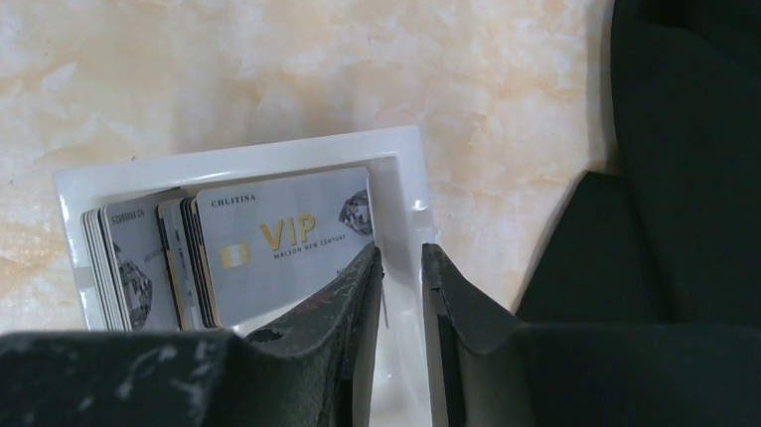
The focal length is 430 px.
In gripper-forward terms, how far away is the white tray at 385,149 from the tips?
About 0.032m
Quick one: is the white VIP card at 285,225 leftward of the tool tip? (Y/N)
Y
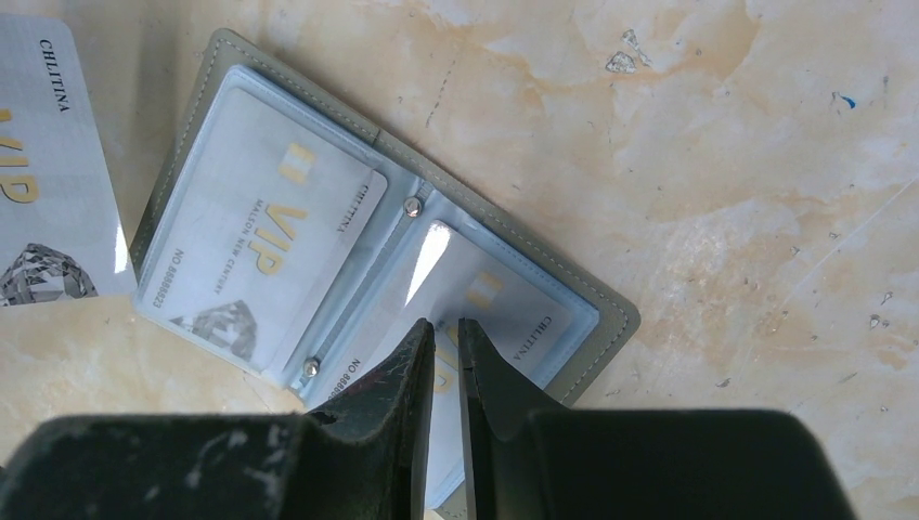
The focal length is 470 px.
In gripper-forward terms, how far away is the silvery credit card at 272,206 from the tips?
About 0.030m
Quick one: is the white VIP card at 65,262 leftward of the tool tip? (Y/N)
Y
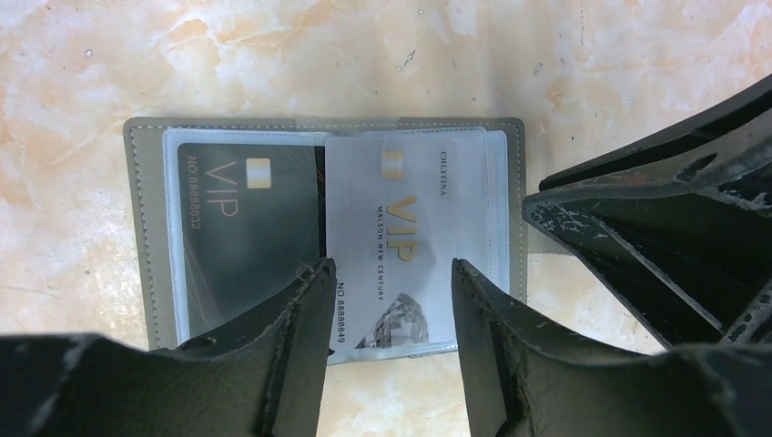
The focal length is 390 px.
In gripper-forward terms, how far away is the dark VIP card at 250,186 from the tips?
About 0.020m
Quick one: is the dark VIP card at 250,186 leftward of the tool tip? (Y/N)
Y
